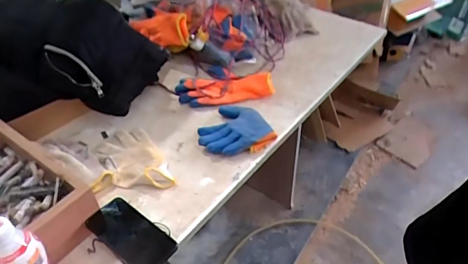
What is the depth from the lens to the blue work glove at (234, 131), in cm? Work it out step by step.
Edges: (198, 134), (277, 134)
Real size across the view ≈ 17.8 cm
Size in the image = 277 − 198 = 79 px
Focal length ≈ 400 px
Distance from the camera = focal length × real size / size in the image = 400 × 17.8 / 79 = 90.1 cm
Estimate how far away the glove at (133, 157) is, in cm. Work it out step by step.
Edges: (92, 184), (176, 184)
Real size across the view ≈ 17.6 cm
Size in the image = 176 − 92 = 84 px
Distance from the camera = focal length × real size / size in the image = 400 × 17.6 / 84 = 83.8 cm
